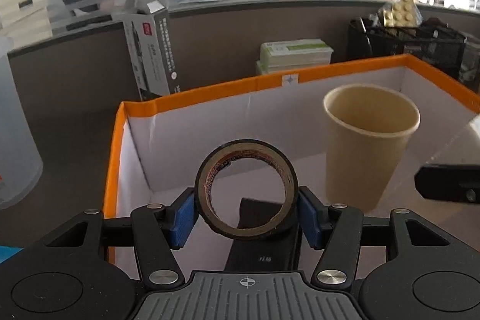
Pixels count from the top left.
If the camera focused exactly on the tape roll, would the paper cup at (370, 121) be blurred because it lies behind the focus or in front of the focus?
Answer: Behind the focus
In a camera coordinate system whose z axis points into the scene, would the tape roll sit at a lower z than the paper cup?
Answer: Yes
With the camera turned upside down around its lens axis, which side of the tape roll would the paper cup be on, left or right?
Answer: Left
In the camera image, is it false that the tape roll isn't on the paper cup's right?
Answer: No
